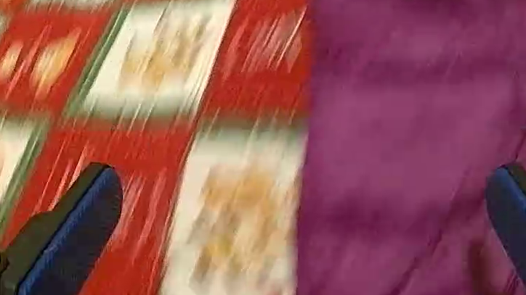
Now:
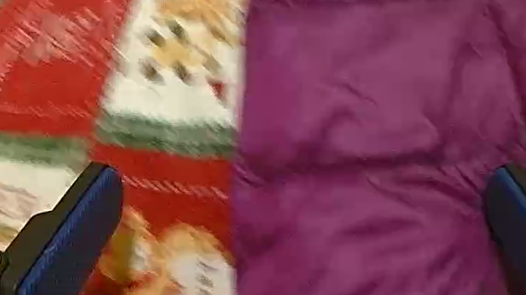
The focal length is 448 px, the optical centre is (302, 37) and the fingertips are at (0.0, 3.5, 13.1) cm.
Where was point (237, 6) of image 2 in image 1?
[287, 204]
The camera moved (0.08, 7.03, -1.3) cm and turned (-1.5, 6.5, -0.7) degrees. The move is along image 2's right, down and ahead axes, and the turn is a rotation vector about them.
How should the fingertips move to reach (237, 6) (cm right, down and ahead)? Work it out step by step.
Match in image 1: (287, 204)
Lens distortion: small
Without the rotation = (287, 204) rotated by (1.5, -6.5, 0.7) degrees = (234, 192)
Parallax in y = 192 - 6 = 186 px
Pixels from centre = 192 - 37 = 155 px
Depth = (focal length * move down - pixels from centre * move ahead) / parallax = (448 * 7.03 - 155 * (-1.3)) / 186 = (3149.44 - (-201.5)) / 186 = 3350.94 / 186 = 18.0 cm
Right of the camera = (x - centre x) * depth / focal length = (237 - 302) * 18.0 / 448 = -2.6 cm
Down from the camera = (y - centre y) * depth / focal length = (6 - 37) * 18.0 / 448 = -1.2 cm
From the fingertips = (right, down, depth) - fingertips = (-2.6, -1.2, 18.0) - (0.0, 3.5, 13.1) = (-2.6, -4.7, 4.9) cm
Is that point where the fingertips would close? no
